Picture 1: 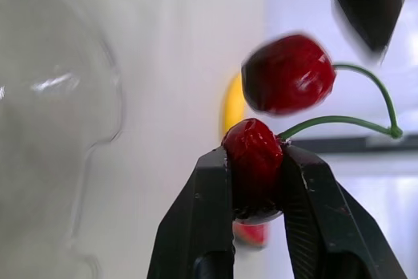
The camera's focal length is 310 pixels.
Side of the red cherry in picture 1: right.
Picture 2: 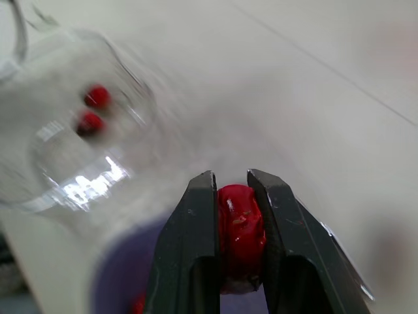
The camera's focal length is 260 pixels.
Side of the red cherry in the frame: left.
